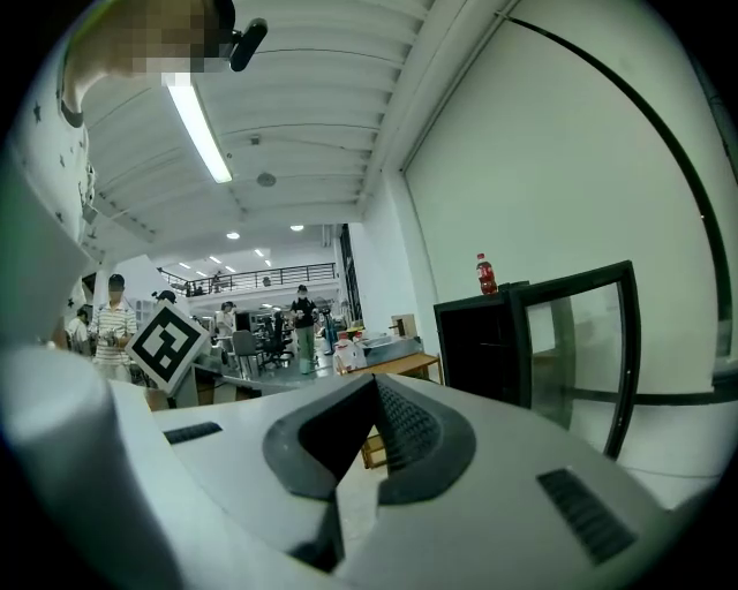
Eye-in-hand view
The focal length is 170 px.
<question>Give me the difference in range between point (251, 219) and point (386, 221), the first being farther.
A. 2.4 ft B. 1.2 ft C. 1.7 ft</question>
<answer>B.</answer>
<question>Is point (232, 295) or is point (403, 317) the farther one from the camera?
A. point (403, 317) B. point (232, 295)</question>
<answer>B.</answer>
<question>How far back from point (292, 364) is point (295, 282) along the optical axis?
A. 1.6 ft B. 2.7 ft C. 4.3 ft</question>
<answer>C.</answer>
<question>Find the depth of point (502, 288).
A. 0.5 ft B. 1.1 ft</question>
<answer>B.</answer>
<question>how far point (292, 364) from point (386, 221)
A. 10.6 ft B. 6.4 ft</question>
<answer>A.</answer>
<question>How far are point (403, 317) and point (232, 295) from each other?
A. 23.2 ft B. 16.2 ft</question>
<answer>B.</answer>
